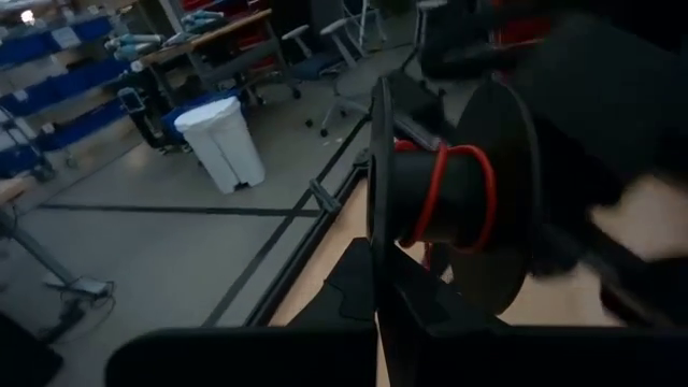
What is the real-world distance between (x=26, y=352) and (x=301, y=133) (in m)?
2.34

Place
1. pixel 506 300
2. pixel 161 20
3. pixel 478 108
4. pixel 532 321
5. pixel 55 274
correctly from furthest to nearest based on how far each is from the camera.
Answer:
pixel 161 20 → pixel 55 274 → pixel 532 321 → pixel 478 108 → pixel 506 300

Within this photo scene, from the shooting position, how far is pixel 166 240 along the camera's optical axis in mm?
2361

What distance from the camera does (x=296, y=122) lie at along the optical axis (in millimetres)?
3516

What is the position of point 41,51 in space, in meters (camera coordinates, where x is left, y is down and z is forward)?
(3.805, -1.817, 4.298)

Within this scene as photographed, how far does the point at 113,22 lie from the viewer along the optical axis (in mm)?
4673

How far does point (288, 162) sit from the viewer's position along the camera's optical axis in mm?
2779

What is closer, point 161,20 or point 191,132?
point 191,132

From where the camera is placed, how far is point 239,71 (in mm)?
3546

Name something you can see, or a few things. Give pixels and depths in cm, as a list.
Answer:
- spool (452, 204): 11.5 cm

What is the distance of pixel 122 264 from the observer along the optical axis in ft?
7.45

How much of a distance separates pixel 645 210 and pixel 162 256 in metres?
2.38

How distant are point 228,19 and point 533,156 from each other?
13.746ft

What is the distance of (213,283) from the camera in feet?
6.05

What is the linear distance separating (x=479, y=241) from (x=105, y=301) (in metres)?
2.43

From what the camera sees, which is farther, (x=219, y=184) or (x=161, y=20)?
(x=161, y=20)

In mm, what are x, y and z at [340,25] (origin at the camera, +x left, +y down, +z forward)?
(46, -1320, 2669)

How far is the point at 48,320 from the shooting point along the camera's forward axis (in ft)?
6.45
